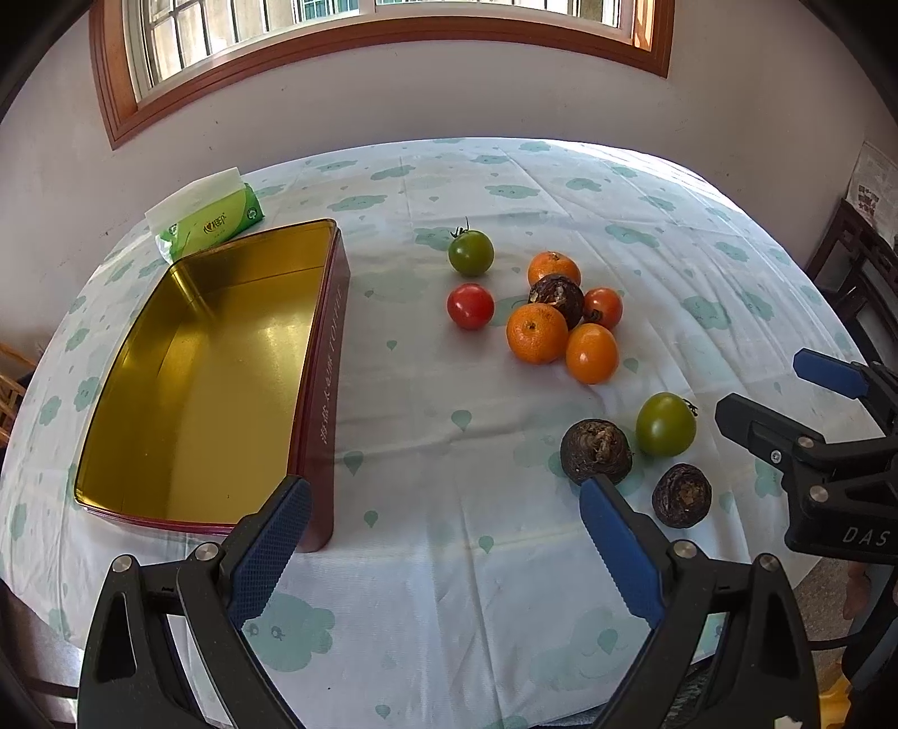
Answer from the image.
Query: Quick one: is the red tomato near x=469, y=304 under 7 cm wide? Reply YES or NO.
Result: YES
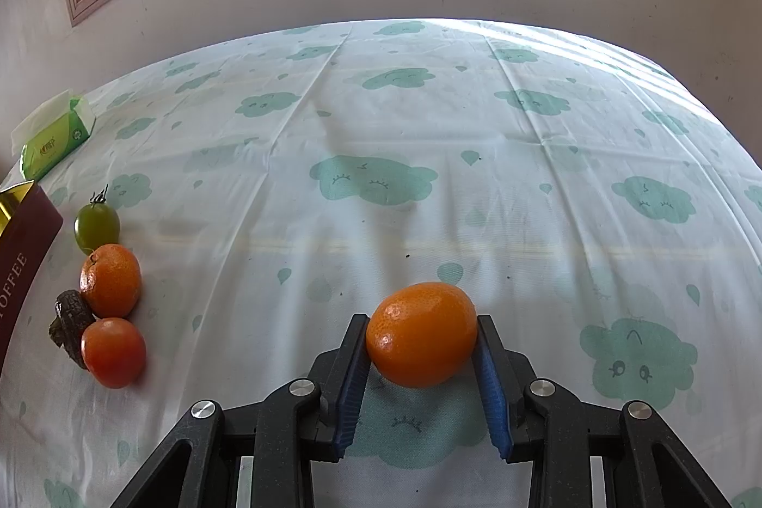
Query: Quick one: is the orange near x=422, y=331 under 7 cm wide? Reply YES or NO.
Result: YES
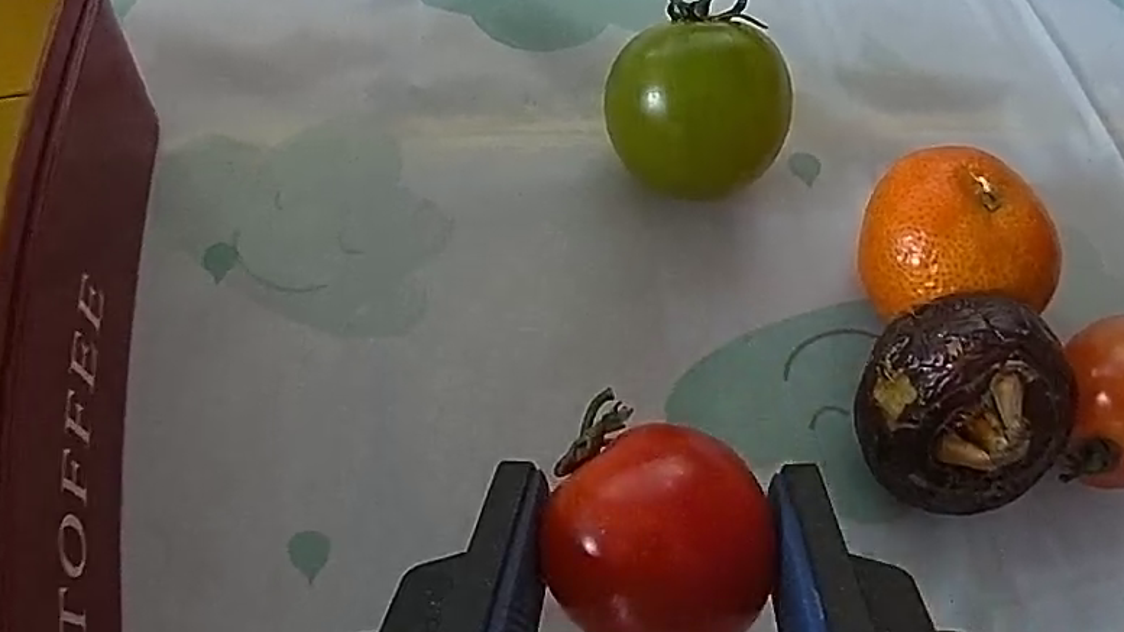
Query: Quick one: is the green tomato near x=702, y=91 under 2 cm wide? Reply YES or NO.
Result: NO
